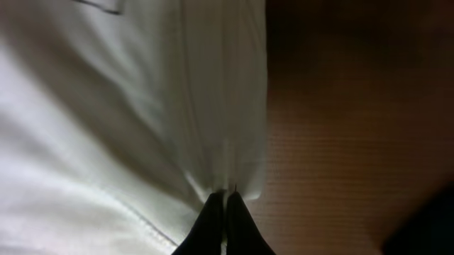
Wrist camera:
<question>Where does the white cloth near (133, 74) sit laterally compared with the fingertips (cm)?</question>
<answer>Probably 5.0 centimeters left.</answer>
<question>What depth does the camera see the white cloth at (cm)?</question>
<answer>12.3 centimeters.</answer>
